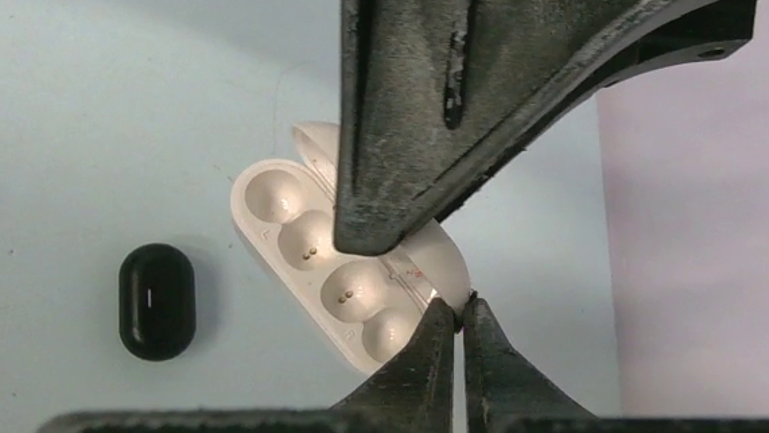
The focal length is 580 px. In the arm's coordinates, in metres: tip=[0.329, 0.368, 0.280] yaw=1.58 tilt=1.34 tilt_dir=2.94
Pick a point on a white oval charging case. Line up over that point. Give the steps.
White oval charging case: pixel (362, 294)
Where the gripper would land: (156, 397)
Offset right in the image ≈ -0.018 m, ignoring height (the point only appears right of the landing spot because of the viewpoint)
Offset up in the image ≈ 0.004 m
Image right, in the arm's axes = (cos(yaw), sin(yaw)) = (cos(1.58), sin(1.58)) = (-0.009, 1.000)
Image up, in the arm's axes = (-sin(yaw), cos(yaw)) = (-1.000, -0.009)
Move = offset right * image right + offset up * image up = -0.018 * (-0.009, 1.000) + 0.004 * (-1.000, -0.009) = (-0.004, -0.018) m
Target = tip + move = (0.329, 0.368) + (-0.004, -0.018) = (0.325, 0.350) m
Distance to move = sqrt((-0.004)^2 + (-0.018)^2) = 0.018 m
Lined up before the move (within 0.02 m)? 0.018 < 0.02, so yes
